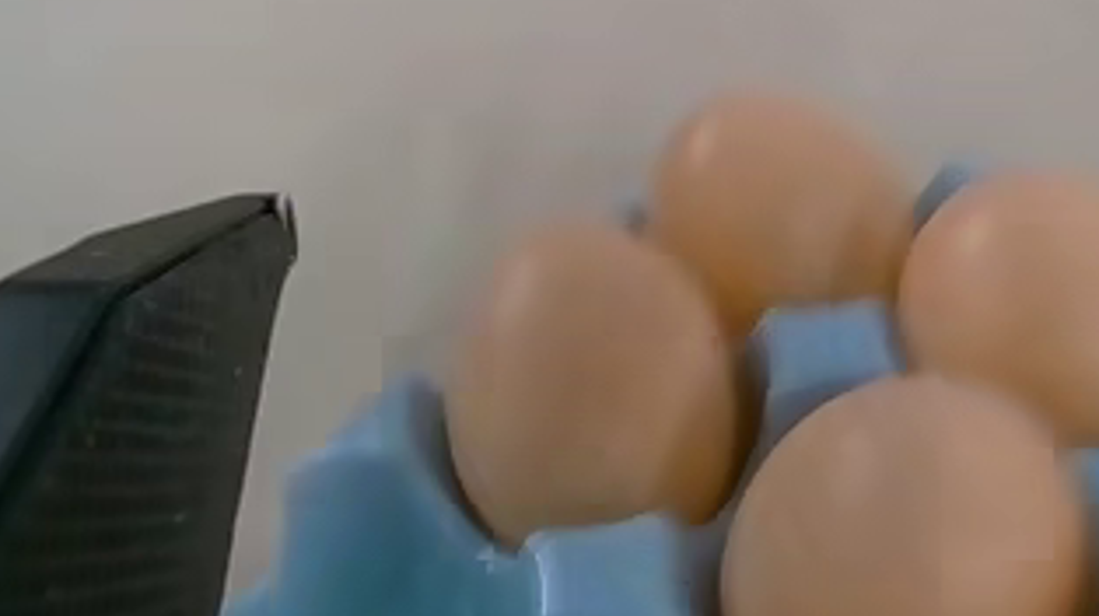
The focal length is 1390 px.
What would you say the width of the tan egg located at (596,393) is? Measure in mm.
around 39 mm
